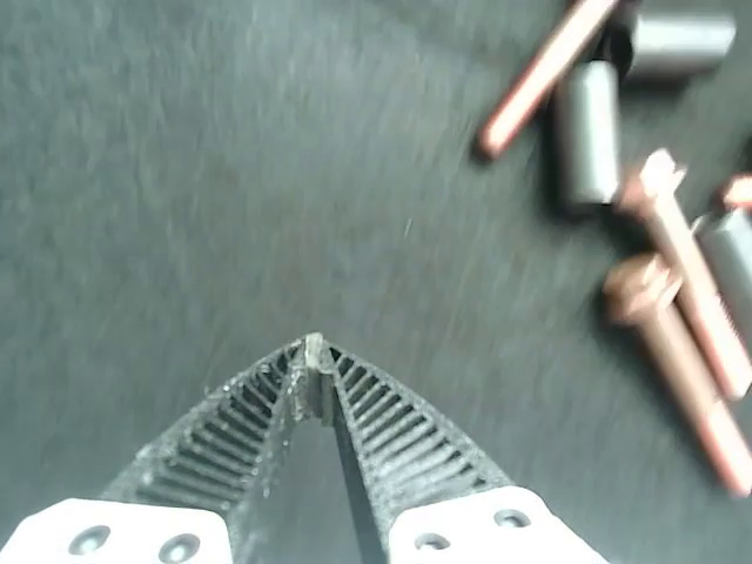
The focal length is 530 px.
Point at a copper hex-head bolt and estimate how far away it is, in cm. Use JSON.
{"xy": [640, 287], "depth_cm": 15.2}
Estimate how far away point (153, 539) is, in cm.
6.9
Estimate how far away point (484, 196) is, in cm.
15.5
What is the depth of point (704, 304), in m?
0.16
